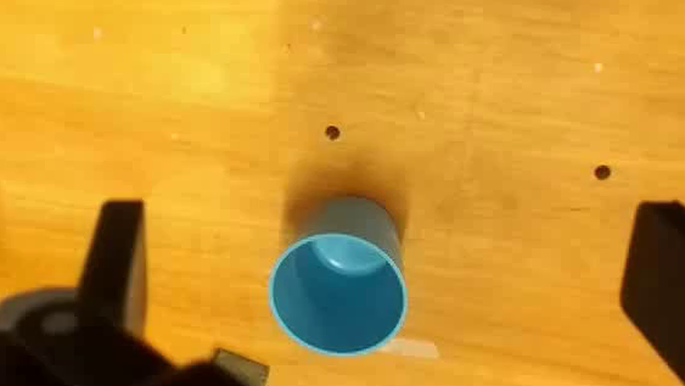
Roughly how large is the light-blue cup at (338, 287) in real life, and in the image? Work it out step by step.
True size ≈ 9.5 cm
Edges: (338, 199), (338, 354)
Apparent size = 354 - 199 = 155 px
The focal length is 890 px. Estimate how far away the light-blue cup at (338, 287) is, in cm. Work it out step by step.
Distance = focal length · true size / apparent size = 890 · 9.5 / 155 = 54.5 cm
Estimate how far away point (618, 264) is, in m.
0.537
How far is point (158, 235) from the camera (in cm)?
61.6
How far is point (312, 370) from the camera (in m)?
0.615
